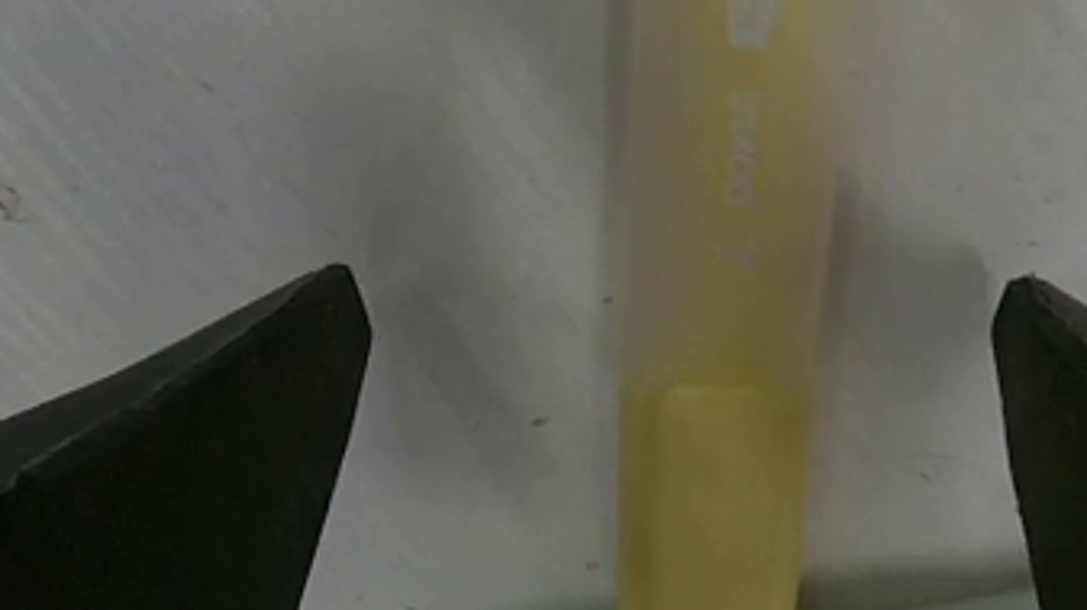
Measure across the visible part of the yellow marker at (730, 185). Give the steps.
True size ≈ 2.6 cm
Edge pixels: (616, 177), (838, 194)
Size in the image = √((838 − 616)² + (194 − 177)²) = 223 px
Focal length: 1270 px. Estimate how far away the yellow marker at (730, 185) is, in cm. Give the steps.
Depth = focal length × true size ÷ size in the image = 1270 × 2.6 ÷ 223 = 14.8 cm
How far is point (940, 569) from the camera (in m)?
0.174
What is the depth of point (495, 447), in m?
0.167
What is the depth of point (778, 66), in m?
0.134
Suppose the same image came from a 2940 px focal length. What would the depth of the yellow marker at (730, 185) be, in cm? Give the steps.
Depth = focal length × true size ÷ size in the image = 2940 × 2.6 ÷ 223 = 34.3 cm
